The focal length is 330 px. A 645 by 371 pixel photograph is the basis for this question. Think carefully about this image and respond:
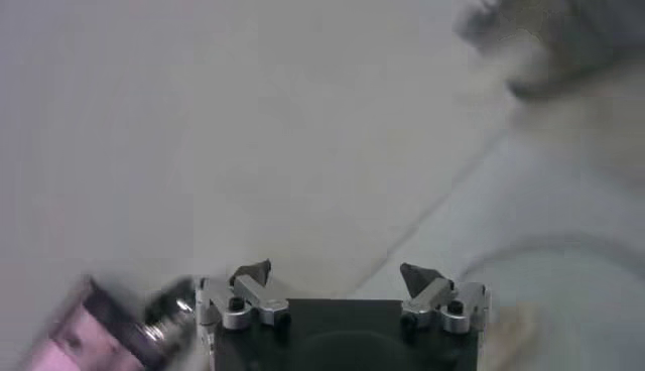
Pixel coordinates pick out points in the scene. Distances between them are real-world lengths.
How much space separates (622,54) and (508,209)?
0.886 ft

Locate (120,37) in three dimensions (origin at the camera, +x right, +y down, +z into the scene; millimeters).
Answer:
(-361, -264, 582)

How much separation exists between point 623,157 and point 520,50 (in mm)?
143

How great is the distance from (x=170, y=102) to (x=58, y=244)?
41.1 cm

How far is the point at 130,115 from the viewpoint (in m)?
0.62

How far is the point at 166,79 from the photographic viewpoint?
0.60 meters

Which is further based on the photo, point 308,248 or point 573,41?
point 308,248

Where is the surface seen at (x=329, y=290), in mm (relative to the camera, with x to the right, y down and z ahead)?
(10, 218, 696)

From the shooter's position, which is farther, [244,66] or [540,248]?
[244,66]

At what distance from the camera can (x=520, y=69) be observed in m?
0.25

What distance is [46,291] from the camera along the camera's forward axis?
2.425ft

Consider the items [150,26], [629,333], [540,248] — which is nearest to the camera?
[629,333]

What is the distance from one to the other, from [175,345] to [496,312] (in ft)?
2.00

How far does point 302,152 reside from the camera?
2.054 feet

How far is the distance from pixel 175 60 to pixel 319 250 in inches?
17.55

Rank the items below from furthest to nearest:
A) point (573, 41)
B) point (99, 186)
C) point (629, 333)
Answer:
1. point (99, 186)
2. point (629, 333)
3. point (573, 41)

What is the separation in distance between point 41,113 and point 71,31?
0.540 ft

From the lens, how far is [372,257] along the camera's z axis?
66.8 cm

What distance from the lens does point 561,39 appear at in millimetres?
209

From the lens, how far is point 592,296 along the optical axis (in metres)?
0.28

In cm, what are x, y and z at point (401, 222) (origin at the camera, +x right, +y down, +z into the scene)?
(15.1, 6.9, 64.5)

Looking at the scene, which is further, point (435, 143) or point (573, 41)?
point (435, 143)

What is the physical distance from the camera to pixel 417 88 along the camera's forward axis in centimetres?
58.1
